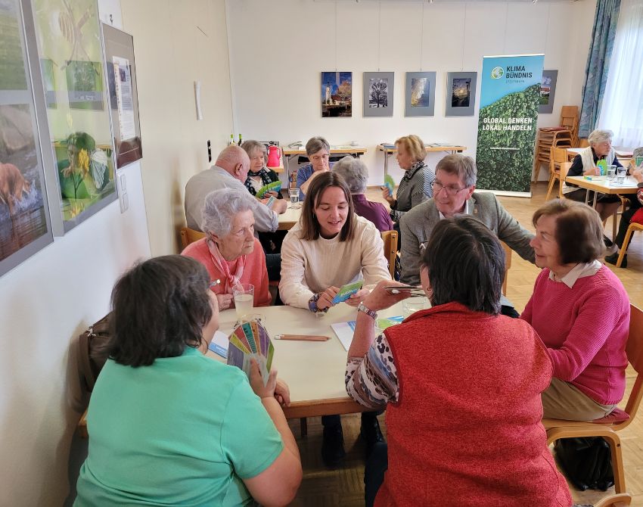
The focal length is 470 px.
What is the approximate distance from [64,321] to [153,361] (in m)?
0.65

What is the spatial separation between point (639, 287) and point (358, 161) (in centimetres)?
307

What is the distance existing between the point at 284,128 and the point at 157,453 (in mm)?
8594

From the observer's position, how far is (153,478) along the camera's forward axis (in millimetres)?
1024

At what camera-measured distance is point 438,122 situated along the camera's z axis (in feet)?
30.8

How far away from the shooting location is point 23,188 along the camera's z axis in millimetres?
1272

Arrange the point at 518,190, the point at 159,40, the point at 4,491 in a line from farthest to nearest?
the point at 518,190 > the point at 159,40 > the point at 4,491

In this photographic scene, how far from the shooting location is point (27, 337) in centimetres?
131

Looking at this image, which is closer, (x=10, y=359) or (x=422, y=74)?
(x=10, y=359)

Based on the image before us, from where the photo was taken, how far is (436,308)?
1185 mm

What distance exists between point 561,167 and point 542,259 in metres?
5.59

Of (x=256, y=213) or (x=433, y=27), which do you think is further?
(x=433, y=27)

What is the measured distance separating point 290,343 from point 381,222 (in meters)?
1.90

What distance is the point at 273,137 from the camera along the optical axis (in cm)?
914

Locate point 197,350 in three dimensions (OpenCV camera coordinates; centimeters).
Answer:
(-31, 24, 116)

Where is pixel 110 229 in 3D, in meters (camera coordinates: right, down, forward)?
(-0.93, -0.10, 2.07)

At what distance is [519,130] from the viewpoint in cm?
839

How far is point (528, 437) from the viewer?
113 centimetres

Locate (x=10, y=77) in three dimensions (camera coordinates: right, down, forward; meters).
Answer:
(-0.81, -0.46, 1.22)

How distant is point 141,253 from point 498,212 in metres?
2.02

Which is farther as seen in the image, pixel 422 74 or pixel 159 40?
pixel 422 74

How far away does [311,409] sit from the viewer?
57.1 inches

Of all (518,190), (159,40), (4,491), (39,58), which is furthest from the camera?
(518,190)
